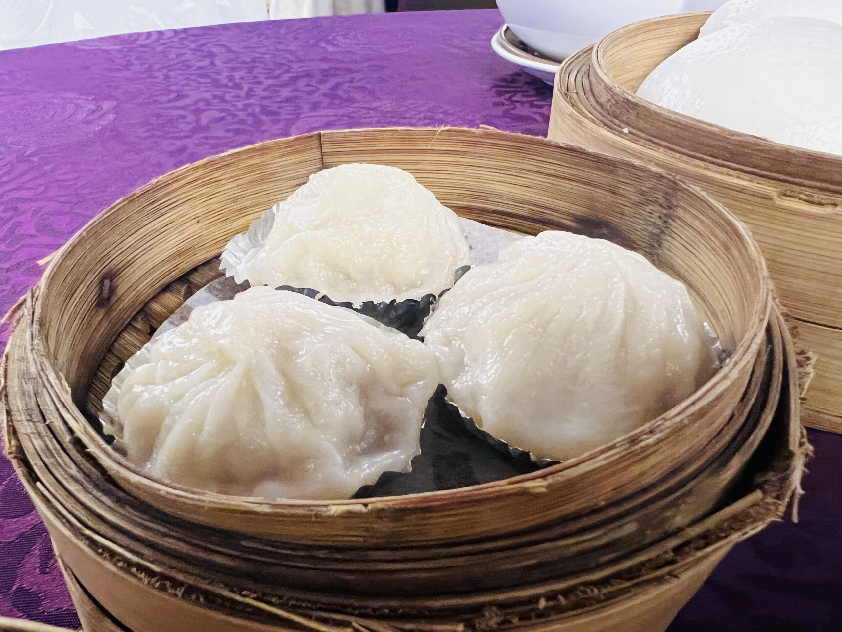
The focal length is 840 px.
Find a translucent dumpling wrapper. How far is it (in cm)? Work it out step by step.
Location: (274, 398)
Edge pixels: (105, 405), (433, 390)
Span in the image = √((433 - 105)² + (405 - 390)²) = 328 px
Real span ≈ 6.5 cm
Depth = focal length · real span / span in the image = 840 · 6.5 / 328 = 16.6 cm
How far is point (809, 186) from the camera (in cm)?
17.9
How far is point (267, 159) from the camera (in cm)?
20.7
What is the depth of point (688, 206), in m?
0.176
